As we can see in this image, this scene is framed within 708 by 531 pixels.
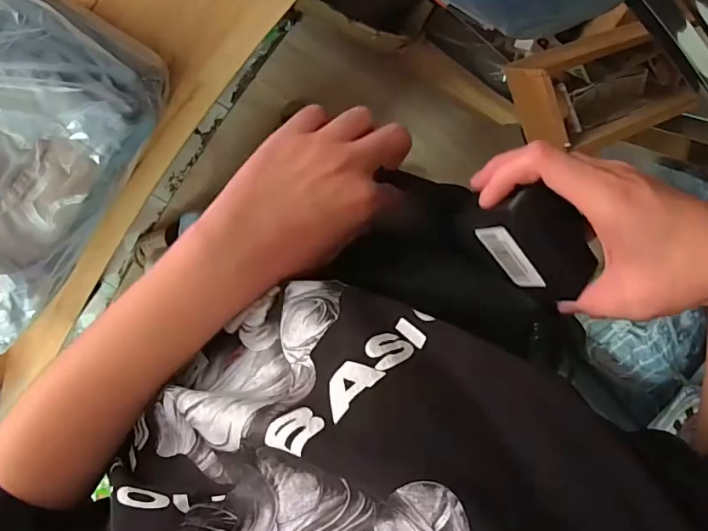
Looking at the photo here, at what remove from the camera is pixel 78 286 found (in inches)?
26.08

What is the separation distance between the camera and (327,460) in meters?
0.20

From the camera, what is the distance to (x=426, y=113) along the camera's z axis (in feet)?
4.65

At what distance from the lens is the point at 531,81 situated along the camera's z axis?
0.60m

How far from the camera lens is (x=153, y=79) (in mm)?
490

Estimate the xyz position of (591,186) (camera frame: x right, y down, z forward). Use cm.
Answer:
(12.6, -4.4, 25.6)

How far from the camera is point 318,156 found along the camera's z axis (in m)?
0.32

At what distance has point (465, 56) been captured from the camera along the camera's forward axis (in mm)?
902

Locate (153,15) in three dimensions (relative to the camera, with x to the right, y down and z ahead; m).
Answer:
(-0.238, -0.306, 0.544)

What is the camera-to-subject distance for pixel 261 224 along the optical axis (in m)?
0.30

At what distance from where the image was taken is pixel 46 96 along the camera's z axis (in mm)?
385

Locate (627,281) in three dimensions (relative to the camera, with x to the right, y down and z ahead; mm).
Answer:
(149, 6, 257)

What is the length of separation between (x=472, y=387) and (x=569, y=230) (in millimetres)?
144
